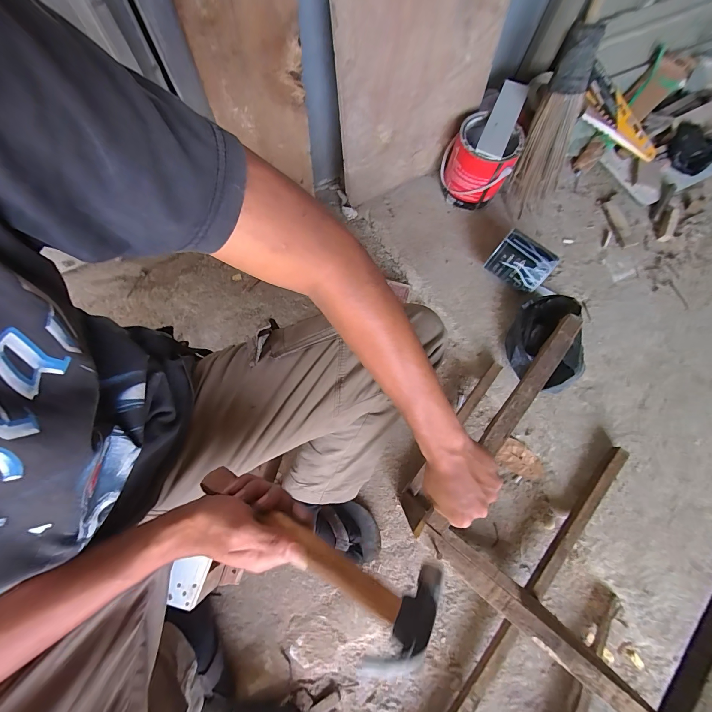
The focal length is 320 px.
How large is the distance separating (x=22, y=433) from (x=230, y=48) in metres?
0.657

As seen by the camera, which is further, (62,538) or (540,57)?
(540,57)

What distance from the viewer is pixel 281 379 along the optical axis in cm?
41.9

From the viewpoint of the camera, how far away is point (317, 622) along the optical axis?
2.016 ft

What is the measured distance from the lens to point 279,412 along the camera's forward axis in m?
0.412

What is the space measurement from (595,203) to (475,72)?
48.7 centimetres

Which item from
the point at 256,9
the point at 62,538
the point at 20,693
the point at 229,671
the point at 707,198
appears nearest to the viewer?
the point at 62,538

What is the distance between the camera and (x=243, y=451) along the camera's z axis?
397 millimetres

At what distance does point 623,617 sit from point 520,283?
70.6cm

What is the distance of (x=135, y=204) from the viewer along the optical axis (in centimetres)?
18.0

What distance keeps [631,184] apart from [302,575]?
4.254 ft

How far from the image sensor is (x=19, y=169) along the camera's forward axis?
14.5 cm

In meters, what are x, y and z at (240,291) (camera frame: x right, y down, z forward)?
(-0.296, -0.167, 0.815)

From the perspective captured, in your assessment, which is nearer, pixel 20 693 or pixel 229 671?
pixel 20 693

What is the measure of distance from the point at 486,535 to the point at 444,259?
0.645m

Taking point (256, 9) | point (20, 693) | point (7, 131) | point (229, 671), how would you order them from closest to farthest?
point (7, 131) → point (20, 693) → point (256, 9) → point (229, 671)

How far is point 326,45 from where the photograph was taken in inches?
22.30

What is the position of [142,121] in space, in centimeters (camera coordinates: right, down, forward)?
(-11.0, -12.1, 16.4)

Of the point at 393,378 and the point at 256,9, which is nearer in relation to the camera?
the point at 393,378

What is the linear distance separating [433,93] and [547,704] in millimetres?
1245

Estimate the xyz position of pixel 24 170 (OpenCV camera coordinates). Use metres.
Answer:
(-0.153, -0.086, 0.146)

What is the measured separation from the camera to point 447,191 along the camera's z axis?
0.830 meters

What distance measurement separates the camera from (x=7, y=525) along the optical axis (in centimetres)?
21.4
